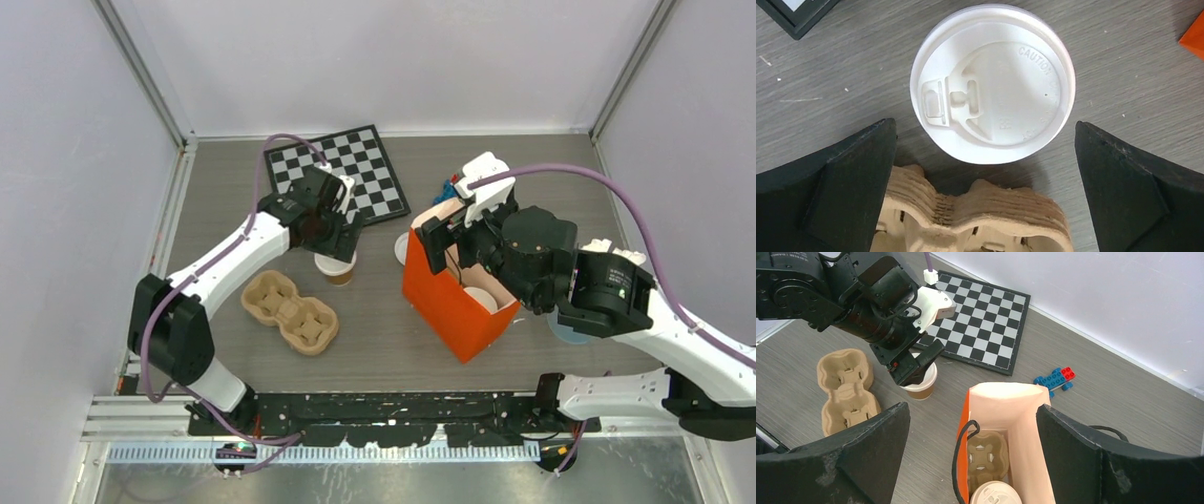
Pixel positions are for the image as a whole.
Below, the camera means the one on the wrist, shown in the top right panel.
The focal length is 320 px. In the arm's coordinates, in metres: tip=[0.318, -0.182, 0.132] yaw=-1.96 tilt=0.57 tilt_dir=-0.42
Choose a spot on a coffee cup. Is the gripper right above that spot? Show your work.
Coffee cup: pixel (993, 83)
Spot straight below the gripper: (984, 113)
Error right in the picture ≈ 0.005 m
Error up in the picture ≈ 0.017 m
Picture right, in the arm's axes = (cos(yaw), sin(yaw)) = (cos(-1.96), sin(-1.96)) = (-0.379, -0.925)
Picture up, in the arm's axes = (-sin(yaw), cos(yaw)) = (0.925, -0.379)
Move = error right · picture right + error up · picture up = 0.005 · (-0.379, -0.925) + 0.017 · (0.925, -0.379) = (0.014, -0.011) m
Goal = tip + move = (0.318, -0.182) + (0.014, -0.011) = (0.332, -0.193) m
Length of the move = √(0.014² + (-0.011)²) = 0.018 m
Lined up (within 0.02 m)? 0.018 < 0.02, so yes
